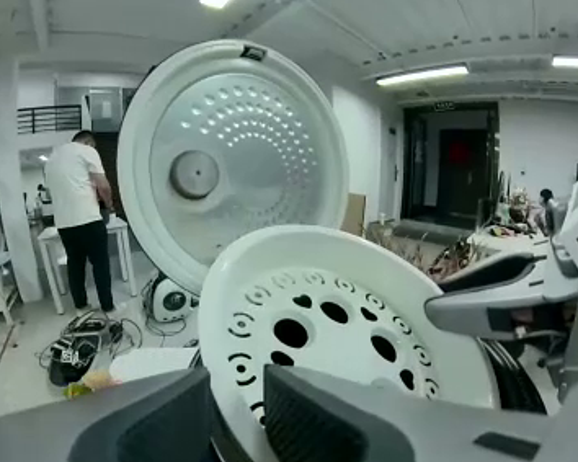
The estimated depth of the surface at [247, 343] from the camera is 5 in.
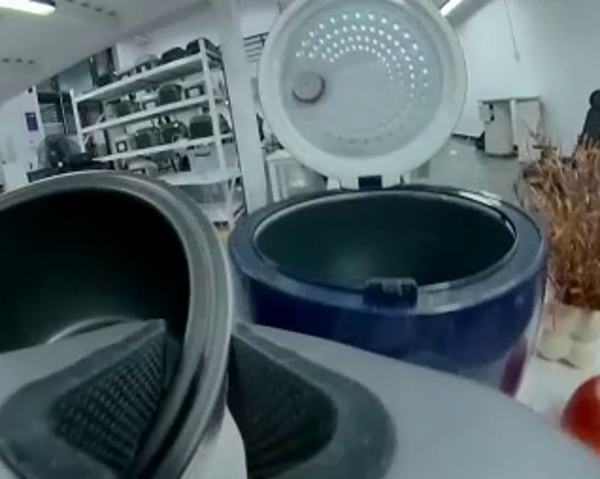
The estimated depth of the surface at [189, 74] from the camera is 104 in.
